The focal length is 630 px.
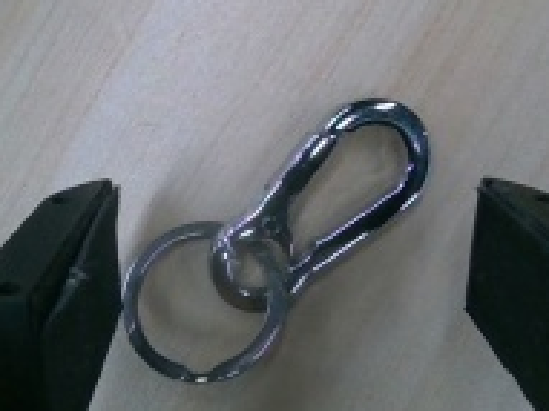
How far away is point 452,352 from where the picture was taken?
0.410 ft

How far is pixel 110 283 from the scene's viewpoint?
93mm

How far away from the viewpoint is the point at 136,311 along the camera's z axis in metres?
0.121

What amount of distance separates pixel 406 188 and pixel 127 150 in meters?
0.055

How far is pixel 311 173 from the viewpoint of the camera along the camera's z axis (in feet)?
0.402

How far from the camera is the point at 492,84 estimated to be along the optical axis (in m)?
0.126

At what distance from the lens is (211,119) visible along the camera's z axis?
12.3cm

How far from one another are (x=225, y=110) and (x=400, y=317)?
53 mm

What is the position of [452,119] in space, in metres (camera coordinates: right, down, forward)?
(0.035, -0.017, 0.125)

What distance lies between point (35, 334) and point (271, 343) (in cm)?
6.2

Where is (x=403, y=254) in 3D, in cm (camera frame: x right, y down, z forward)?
(2.5, 0.9, 12.5)

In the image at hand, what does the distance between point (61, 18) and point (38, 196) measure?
0.036 m

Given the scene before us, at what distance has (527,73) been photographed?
126mm

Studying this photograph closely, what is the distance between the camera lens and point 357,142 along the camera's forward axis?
0.124m

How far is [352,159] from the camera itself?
12.4 centimetres

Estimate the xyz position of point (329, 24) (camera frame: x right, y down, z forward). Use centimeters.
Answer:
(1.1, -3.6, 12.4)

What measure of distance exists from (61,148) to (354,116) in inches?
2.29

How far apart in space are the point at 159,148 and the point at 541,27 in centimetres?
8.0
